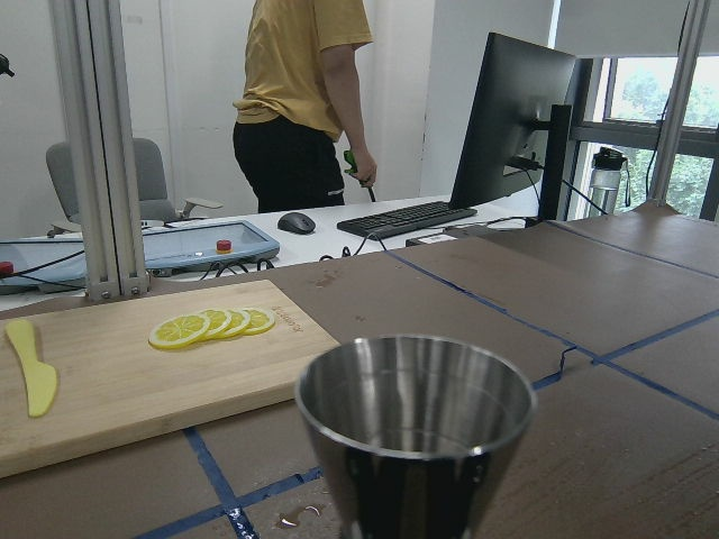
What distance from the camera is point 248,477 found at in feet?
1.184

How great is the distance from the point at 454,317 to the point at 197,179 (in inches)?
86.25

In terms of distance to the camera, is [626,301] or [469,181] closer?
[626,301]

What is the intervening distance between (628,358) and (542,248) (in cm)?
38.9

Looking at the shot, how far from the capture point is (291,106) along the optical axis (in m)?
1.463

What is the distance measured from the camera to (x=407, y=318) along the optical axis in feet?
2.031

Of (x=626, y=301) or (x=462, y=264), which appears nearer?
(x=626, y=301)

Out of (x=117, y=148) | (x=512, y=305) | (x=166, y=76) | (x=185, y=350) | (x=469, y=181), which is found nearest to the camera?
(x=185, y=350)

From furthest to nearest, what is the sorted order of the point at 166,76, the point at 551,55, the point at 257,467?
the point at 166,76
the point at 551,55
the point at 257,467

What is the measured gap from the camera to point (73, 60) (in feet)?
1.717

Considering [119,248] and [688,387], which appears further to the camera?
[119,248]

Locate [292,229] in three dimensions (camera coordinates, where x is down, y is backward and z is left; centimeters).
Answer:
(-10.7, -129.8, 16.8)

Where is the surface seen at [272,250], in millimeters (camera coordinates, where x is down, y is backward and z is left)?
(-45, -1087, 182)

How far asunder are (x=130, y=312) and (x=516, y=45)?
0.802 metres

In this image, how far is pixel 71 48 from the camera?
1.704ft

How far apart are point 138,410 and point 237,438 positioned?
7.8 centimetres

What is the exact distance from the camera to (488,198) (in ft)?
3.599

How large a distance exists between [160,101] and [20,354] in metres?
2.162

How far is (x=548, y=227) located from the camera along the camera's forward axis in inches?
41.57

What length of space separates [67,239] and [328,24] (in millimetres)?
835

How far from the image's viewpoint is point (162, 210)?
80.99 inches

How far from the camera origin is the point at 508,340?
57.4cm

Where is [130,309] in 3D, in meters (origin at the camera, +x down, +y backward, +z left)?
(0.040, -0.564, 0.248)
